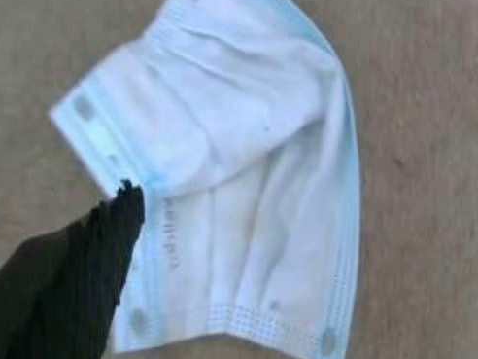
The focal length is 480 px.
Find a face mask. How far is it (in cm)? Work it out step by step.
Location: (222, 112)
Endpoints: (68, 140), (356, 147)
Span in the image = sqrt((356 - 68)**2 + (147 - 140)**2) = 288 px
Physical span ~ 10.8 cm
Distance from the camera = focal length * physical span / span in the image = 480 * 10.8 / 288 = 18.0 cm
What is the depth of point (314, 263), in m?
0.191
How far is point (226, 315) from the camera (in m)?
0.185
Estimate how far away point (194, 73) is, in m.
0.184
